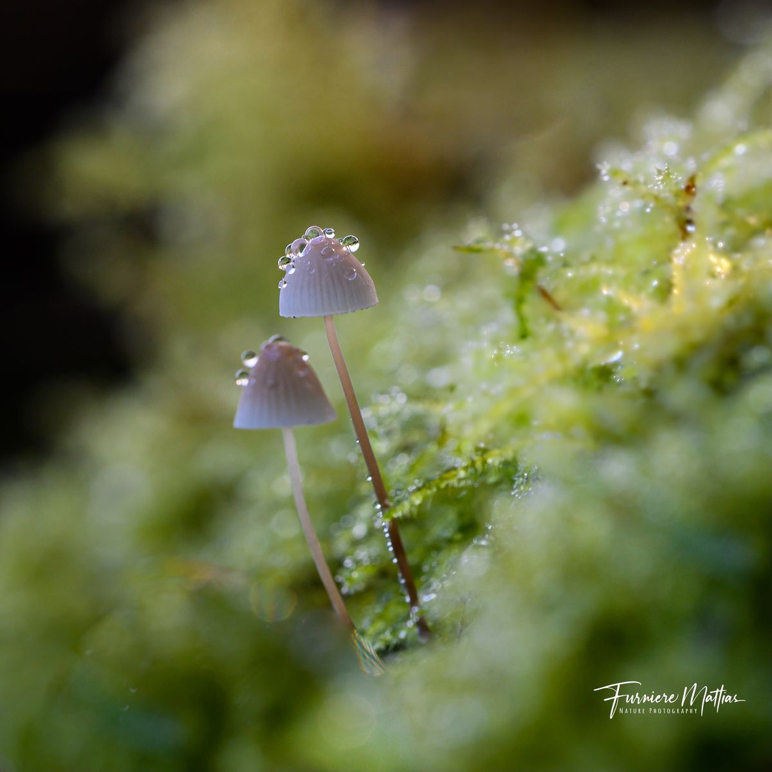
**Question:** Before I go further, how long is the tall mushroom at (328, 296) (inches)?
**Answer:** The longest side of the tall mushroom at (328, 296) is approximately 1.3 inches.

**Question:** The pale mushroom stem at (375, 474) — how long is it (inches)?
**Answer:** Physically, the pale mushroom stem at (375, 474) is about 1.1 inches in length.

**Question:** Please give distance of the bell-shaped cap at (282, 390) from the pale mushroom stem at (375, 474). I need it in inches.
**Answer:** Measured in 3D, the distance from the bell-shaped cap at (282, 390) to the pale mushroom stem at (375, 474) is 0.4 inches.

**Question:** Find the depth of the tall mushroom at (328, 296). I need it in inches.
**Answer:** From the viewpoint of this photo, the tall mushroom at (328, 296) is 3.3 inches away.

